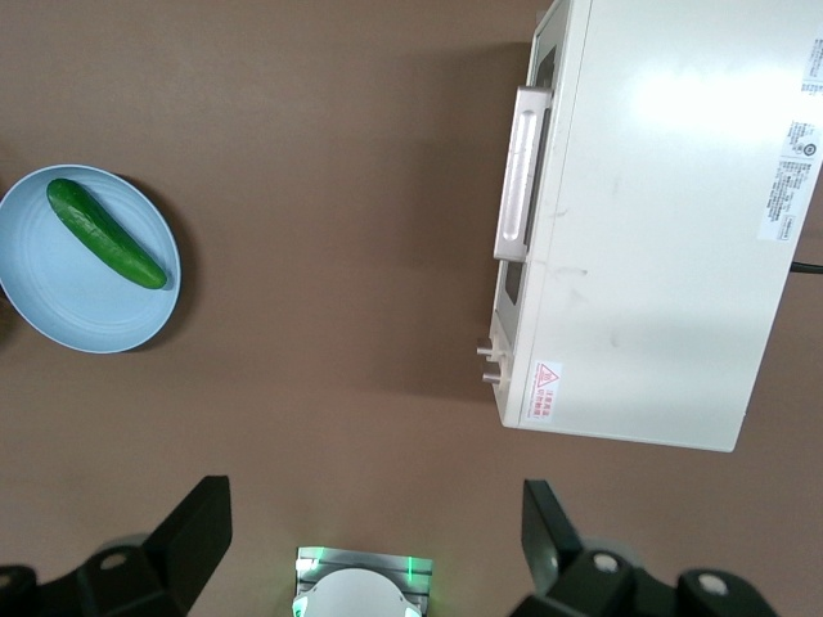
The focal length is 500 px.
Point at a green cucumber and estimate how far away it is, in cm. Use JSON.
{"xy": [107, 232], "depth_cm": 56.3}
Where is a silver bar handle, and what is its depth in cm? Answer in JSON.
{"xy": [517, 169], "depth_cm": 38.8}
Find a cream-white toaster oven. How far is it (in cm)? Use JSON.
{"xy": [669, 219], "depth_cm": 37.6}
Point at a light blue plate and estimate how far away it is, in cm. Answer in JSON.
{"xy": [52, 289], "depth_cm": 61.2}
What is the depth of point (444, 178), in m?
0.57
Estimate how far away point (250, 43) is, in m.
0.54
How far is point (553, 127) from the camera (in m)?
0.37
